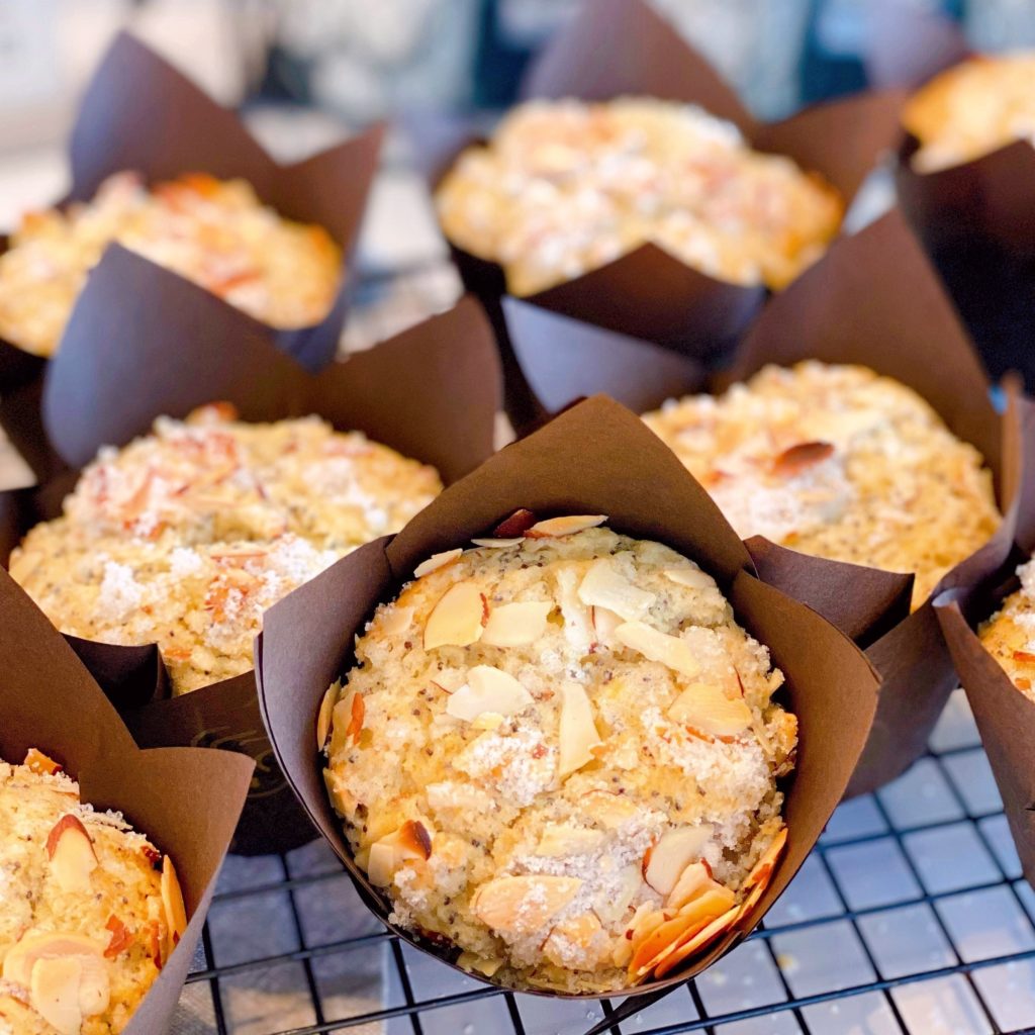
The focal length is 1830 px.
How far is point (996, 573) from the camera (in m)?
0.30
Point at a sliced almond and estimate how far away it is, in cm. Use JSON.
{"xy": [523, 902], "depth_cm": 25.9}
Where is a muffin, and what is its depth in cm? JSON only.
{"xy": [561, 757], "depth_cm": 26.7}
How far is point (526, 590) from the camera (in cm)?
28.3
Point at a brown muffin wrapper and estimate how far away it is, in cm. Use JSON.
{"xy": [634, 505], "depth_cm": 28.8}
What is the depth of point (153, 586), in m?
0.29
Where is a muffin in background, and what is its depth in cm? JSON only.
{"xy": [212, 532], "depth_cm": 31.0}
